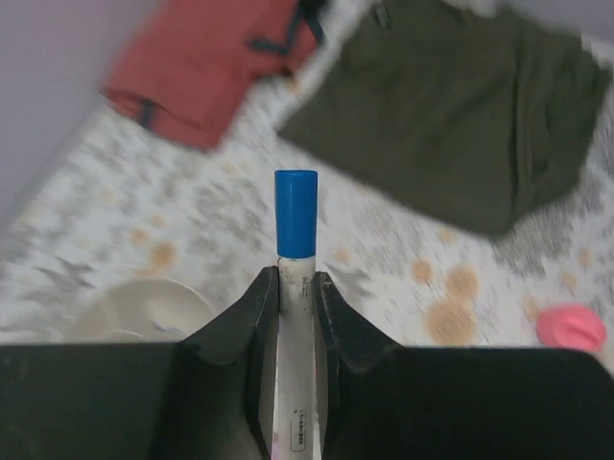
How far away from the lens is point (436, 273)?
366 mm

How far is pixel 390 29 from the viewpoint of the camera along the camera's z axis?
0.401 m

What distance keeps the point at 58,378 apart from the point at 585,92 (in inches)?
19.65

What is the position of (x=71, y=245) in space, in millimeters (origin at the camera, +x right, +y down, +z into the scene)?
(-255, 14, 416)

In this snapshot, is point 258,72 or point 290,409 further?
point 258,72

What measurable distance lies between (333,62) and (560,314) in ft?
1.094

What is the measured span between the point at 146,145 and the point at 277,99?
16.5 cm

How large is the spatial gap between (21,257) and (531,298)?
536 millimetres

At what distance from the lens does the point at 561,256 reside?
1.177 feet

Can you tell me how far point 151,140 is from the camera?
0.445 m

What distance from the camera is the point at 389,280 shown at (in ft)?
1.211

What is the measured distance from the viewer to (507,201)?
1.167ft

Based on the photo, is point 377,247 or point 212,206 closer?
point 377,247

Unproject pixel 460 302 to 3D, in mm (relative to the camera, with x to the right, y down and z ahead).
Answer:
(153, 66, 357)

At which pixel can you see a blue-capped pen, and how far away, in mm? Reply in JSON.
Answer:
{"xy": [295, 213], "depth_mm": 132}

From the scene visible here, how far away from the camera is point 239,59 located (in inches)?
16.90

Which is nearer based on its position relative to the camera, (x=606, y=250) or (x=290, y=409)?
(x=290, y=409)

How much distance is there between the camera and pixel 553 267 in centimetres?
35.7
